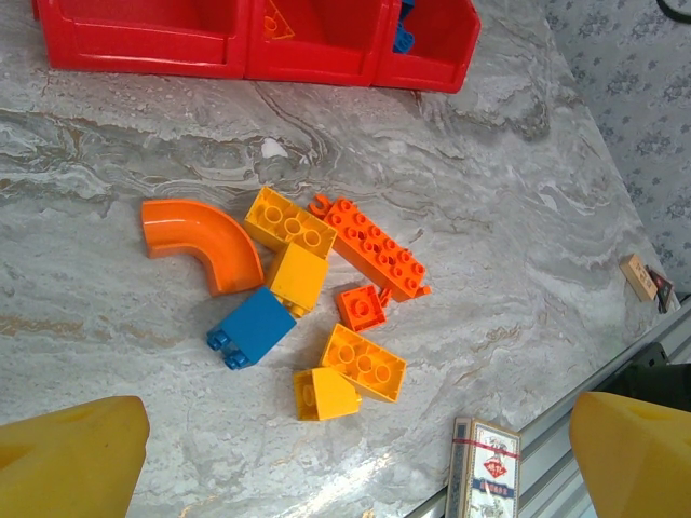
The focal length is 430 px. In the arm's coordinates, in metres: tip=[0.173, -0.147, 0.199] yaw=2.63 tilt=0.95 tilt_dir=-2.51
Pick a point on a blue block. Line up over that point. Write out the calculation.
Blue block: pixel (248, 334)
Going straight down, the gripper lands at: (189, 425)
Offset right in the picture ≈ 0.021 m
Offset up in the picture ≈ 0.051 m
Picture right, in the arm's axes = (cos(yaw), sin(yaw)) = (cos(2.63), sin(2.63)) = (-0.872, 0.490)
Picture up, in the arm's axes = (-sin(yaw), cos(yaw)) = (-0.490, -0.872)
Move = offset right * picture right + offset up * picture up = 0.021 * (-0.872, 0.490) + 0.051 * (-0.490, -0.872) = (-0.043, -0.034) m
Goal = tip + move = (0.173, -0.147) + (-0.043, -0.034) = (0.130, -0.181) m
Length of the move = sqrt((-0.043)^2 + (-0.034)^2) = 0.055 m
Lined up already (within 0.02 m)? 0.055 >= 0.02, so no
